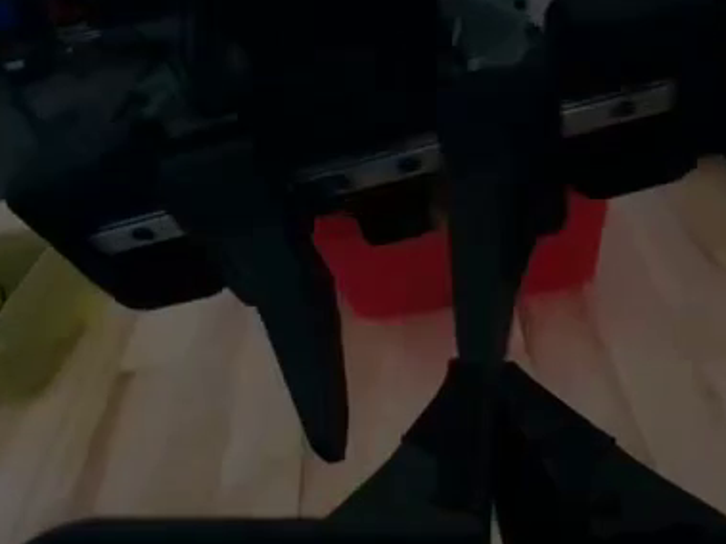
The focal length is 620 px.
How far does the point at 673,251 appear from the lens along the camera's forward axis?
15.63 inches

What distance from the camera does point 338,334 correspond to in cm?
15.4

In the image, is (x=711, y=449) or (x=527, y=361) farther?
(x=527, y=361)

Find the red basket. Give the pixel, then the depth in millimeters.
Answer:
[403,278], 395 millimeters

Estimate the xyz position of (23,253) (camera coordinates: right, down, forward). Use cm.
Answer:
(-26.1, -1.4, 51.8)

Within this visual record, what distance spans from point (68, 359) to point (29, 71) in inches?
133.78

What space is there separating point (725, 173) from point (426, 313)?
0.259 m

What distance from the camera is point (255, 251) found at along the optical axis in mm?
152

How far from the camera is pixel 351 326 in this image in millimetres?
424

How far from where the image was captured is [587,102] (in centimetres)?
15.3

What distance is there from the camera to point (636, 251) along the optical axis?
1.334ft

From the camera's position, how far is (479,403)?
86mm

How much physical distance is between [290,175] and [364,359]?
239 mm

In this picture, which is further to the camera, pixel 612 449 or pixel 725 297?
pixel 725 297

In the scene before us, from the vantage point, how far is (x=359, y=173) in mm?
172

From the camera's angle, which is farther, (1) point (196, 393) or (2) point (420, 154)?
(1) point (196, 393)

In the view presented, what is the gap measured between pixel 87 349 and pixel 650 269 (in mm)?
405

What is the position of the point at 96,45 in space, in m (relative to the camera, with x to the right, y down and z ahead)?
(-1.332, -1.147, 3.351)
